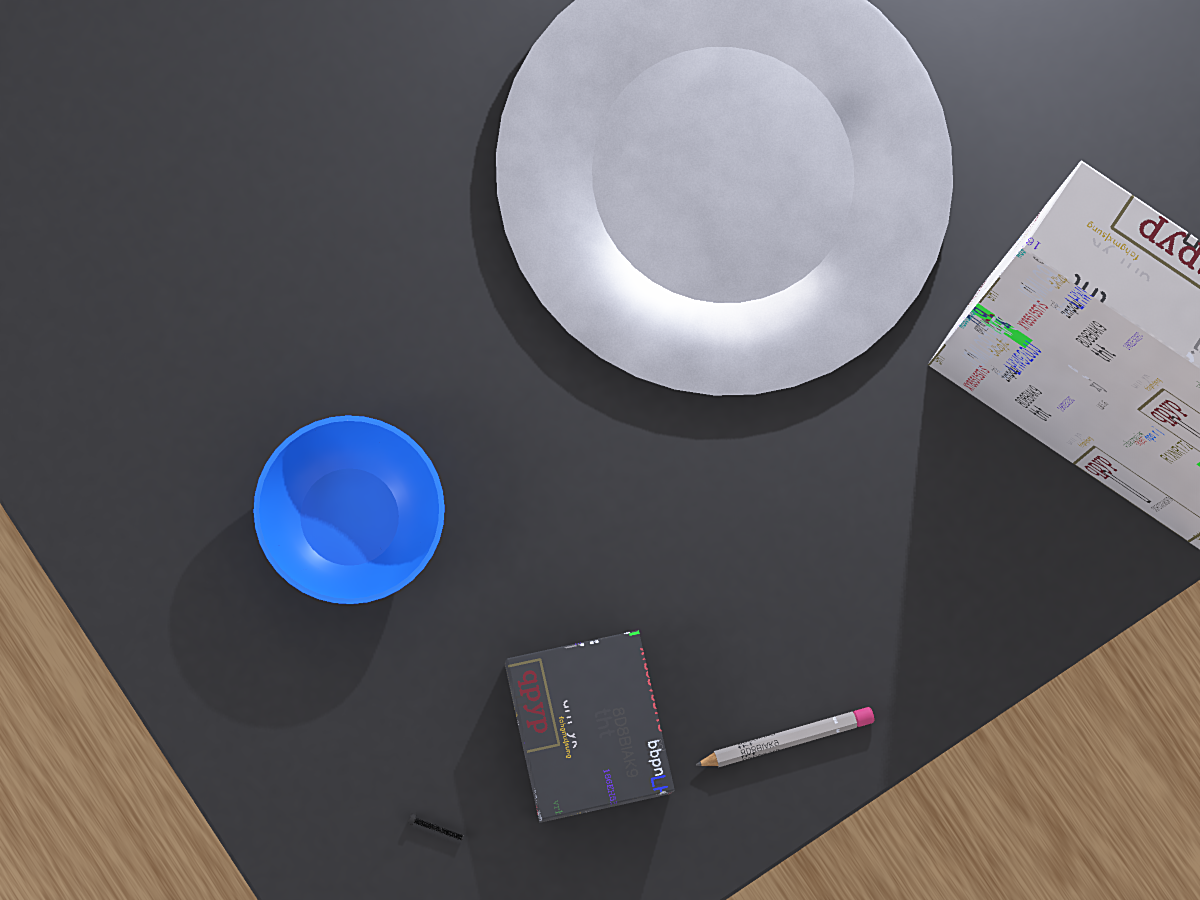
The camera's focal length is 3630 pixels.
Input: Please determine how far apart the pencil located at (789, 738) and the bolt located at (433, 827) are.
A: 0.21 m
B: 0.11 m
C: 0.37 m
Output: A
Input: Tell me how far into the scene the box located at (589, 726) sits, measured from the camera.
A: 1.29 m
B: 0.82 m
C: 2.01 m
D: 0.53 m
Output: C
Input: distance the box located at (589, 726) and the plate located at (724, 185)
A: 1.44 m
B: 0.88 m
C: 0.53 m
D: 0.33 m
Output: D
Input: Judging from the image, how far is the point at (157, 771) from the point at (60, 34)?
A: 0.46 m
B: 0.98 m
Output: B
